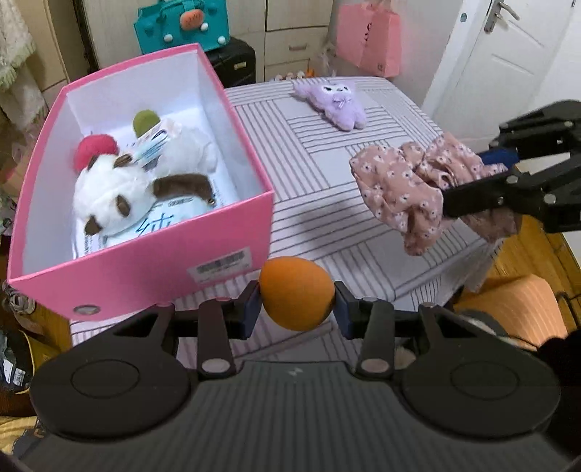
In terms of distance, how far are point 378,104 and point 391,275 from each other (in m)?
0.32

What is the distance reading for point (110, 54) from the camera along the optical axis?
66.6 centimetres

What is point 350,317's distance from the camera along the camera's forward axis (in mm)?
109

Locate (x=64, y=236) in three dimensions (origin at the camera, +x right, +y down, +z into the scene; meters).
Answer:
(-0.234, 0.013, 0.204)

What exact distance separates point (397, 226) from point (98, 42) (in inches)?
42.60

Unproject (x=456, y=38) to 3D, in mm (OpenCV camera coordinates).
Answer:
(529, -597, 597)

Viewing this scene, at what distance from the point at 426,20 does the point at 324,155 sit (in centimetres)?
77.2

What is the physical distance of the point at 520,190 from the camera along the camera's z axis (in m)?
0.10

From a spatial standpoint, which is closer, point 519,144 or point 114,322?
point 519,144

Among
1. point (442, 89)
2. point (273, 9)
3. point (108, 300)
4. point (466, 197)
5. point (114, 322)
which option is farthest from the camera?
point (273, 9)

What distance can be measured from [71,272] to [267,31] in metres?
1.21

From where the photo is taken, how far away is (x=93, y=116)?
288mm

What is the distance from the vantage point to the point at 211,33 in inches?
27.49

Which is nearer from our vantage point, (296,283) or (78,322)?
(296,283)

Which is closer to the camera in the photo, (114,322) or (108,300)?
(108,300)

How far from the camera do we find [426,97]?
812 mm

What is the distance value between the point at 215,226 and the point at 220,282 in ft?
0.30

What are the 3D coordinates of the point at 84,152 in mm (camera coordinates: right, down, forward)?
(-264, -90, 258)

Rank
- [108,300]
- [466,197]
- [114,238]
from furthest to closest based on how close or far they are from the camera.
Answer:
1. [114,238]
2. [108,300]
3. [466,197]

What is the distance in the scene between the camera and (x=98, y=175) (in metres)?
0.19

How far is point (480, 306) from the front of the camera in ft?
1.91

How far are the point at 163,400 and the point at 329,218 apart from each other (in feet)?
0.84

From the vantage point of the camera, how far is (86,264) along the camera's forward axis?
0.414ft
